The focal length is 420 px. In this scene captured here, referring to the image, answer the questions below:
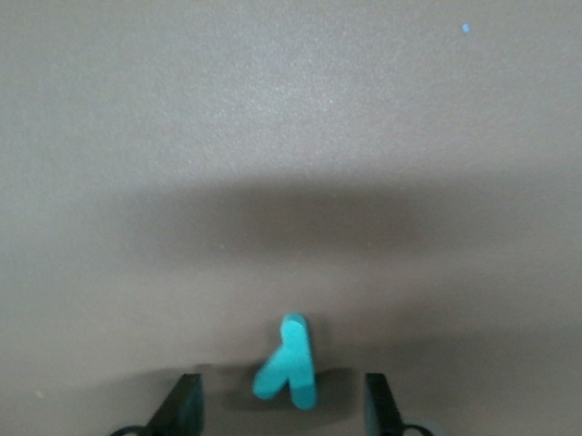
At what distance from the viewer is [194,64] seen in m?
0.14

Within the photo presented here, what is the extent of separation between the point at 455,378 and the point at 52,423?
0.16m

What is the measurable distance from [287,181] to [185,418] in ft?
0.28

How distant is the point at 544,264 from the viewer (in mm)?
147

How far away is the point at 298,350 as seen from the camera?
150mm

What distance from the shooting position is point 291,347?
0.494 feet

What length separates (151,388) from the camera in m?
0.16

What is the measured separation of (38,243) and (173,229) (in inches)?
1.95

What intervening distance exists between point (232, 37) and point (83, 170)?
0.227ft

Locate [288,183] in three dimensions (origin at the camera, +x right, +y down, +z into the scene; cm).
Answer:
(-0.1, -1.2, 14.8)

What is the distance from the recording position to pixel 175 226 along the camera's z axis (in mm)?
152

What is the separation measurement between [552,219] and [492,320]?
0.04m

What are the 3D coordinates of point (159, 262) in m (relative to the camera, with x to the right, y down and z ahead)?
(-0.047, 0.016, 0.154)

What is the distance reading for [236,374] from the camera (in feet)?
0.52

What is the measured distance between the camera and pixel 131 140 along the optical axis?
0.15 meters

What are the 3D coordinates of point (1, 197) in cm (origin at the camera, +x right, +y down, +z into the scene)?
(-10.3, -0.7, 15.3)

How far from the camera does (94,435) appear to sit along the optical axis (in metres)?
0.16

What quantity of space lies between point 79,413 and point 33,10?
146mm
